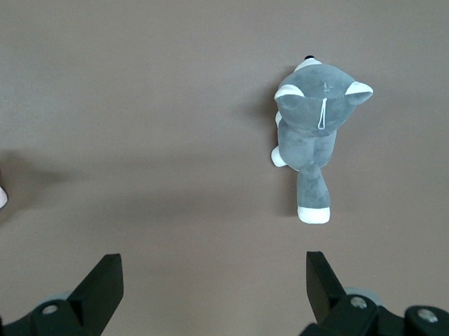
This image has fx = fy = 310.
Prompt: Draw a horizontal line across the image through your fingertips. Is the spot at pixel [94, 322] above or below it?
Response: In the image, the spot at pixel [94, 322] is below the fingertips.

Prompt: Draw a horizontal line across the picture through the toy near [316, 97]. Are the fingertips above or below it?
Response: In the picture, the fingertips are below the toy near [316, 97].

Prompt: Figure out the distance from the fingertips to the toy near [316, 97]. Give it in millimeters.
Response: From the fingertips, the distance to the toy near [316, 97] comes to 330 millimeters.

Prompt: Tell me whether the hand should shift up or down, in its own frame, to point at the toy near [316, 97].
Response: For pointing at the toy near [316, 97], the required vertical shift in the gripper's own frame is up.

